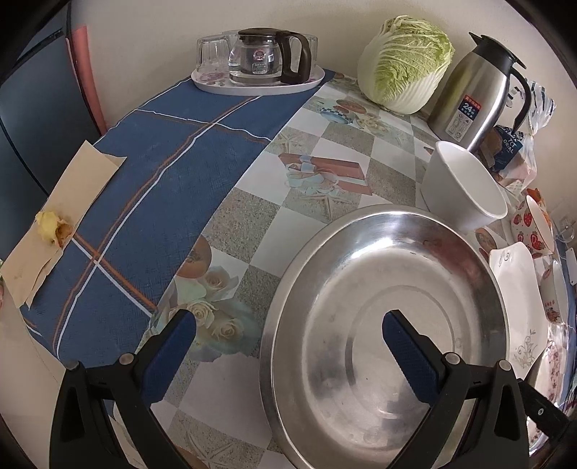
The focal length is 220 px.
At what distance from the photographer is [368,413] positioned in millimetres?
121

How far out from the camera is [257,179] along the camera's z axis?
20.7 cm

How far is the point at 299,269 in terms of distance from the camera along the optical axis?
135 mm

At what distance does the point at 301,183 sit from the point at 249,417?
0.205m

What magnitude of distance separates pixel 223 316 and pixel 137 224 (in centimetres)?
12.1

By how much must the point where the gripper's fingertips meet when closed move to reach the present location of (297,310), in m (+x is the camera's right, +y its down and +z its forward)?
(0.007, 0.006, 0.012)

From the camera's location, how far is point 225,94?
29.4cm

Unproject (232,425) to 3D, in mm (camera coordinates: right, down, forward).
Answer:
(-37, 120, 111)

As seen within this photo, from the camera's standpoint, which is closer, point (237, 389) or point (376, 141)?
point (237, 389)

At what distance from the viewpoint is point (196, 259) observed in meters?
0.164

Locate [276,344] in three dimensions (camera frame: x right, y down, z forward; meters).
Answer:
(-0.006, 0.053, 0.114)

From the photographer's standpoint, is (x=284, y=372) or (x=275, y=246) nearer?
(x=284, y=372)

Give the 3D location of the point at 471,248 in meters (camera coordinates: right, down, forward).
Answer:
(0.178, 0.000, 0.160)

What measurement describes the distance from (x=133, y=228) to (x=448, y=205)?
31.2 centimetres

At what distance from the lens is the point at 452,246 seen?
169mm

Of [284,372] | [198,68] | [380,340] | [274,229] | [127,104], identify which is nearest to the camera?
[284,372]

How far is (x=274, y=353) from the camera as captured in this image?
0.111 metres

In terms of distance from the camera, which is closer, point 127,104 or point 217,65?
point 217,65

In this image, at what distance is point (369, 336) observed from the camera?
150mm

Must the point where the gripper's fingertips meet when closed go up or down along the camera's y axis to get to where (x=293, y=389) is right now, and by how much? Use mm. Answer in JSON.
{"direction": "down", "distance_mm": 56}

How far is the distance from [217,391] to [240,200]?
0.158 meters

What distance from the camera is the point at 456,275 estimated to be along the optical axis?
0.575 feet

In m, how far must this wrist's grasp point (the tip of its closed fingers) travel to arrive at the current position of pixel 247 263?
0.053

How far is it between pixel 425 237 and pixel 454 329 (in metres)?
0.094

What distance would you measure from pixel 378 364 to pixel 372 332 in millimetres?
26

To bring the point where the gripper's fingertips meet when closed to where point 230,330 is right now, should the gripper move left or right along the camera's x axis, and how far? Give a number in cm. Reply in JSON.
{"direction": "left", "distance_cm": 4.0}

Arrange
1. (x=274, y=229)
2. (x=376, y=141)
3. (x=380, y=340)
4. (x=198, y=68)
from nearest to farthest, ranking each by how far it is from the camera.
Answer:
1. (x=380, y=340)
2. (x=274, y=229)
3. (x=376, y=141)
4. (x=198, y=68)
